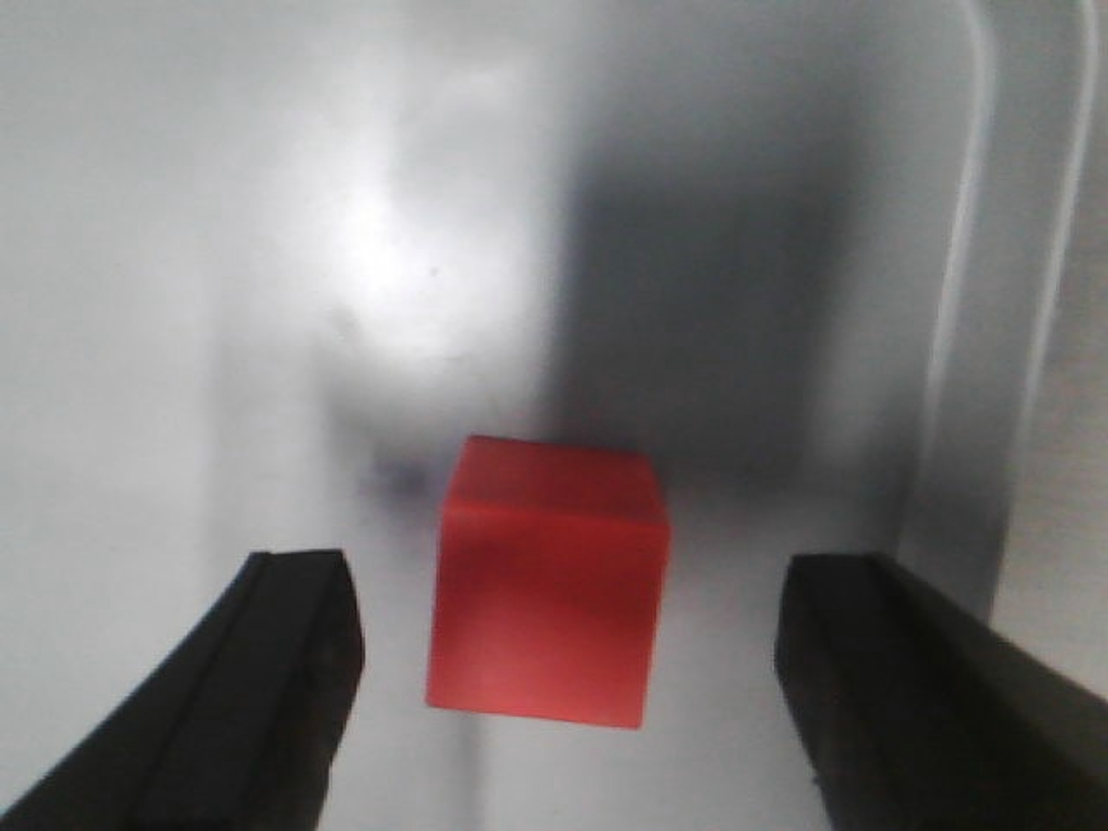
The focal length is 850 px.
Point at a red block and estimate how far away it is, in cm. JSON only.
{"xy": [556, 532], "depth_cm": 13.4}
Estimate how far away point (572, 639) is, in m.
0.137
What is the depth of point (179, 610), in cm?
18.0
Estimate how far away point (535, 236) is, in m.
0.158
